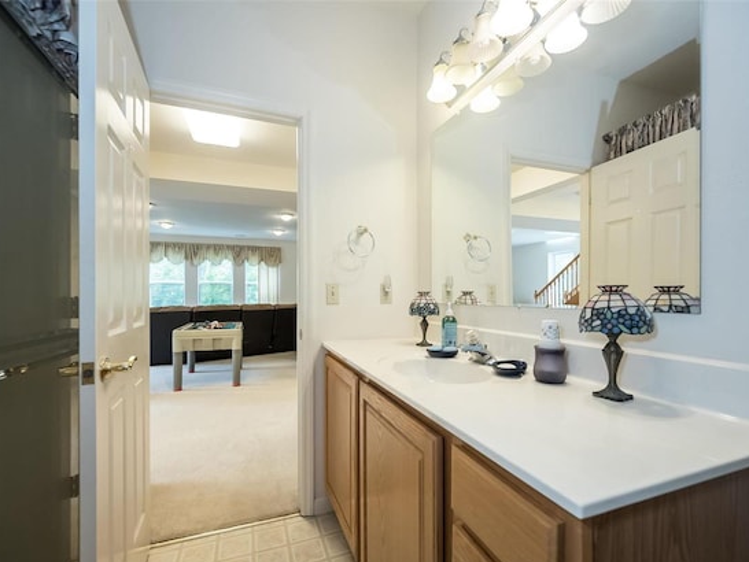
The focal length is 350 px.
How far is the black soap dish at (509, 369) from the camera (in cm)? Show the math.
Endpoints: (491, 366), (527, 367)
True size ≈ 11.5 cm
Size in pixels = √((527 - 491)² + (367 - 366)²) = 36 px
Distance = focal length · true size / size in pixels = 350 · 11.5 / 36 = 111.8 cm
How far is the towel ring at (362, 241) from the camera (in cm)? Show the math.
Endpoints: (361, 225), (361, 257)
True size ≈ 17.1 cm
Size in pixels = 257 - 225 = 32 px
Distance = focal length · true size / size in pixels = 350 · 17.1 / 32 = 187.0 cm
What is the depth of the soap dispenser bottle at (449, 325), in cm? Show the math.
Endpoints: (449, 304), (449, 347)
True size ≈ 19.3 cm
Size in pixels = 347 - 304 = 43 px
Distance = focal length · true size / size in pixels = 350 · 19.3 / 43 = 157.1 cm
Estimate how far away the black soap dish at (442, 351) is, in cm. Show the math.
Endpoints: (426, 350), (458, 352)
True size ≈ 13.4 cm
Size in pixels = √((458 - 426)² + (352 - 350)²) = 32 px
Distance = focal length · true size / size in pixels = 350 · 13.4 / 32 = 146.6 cm
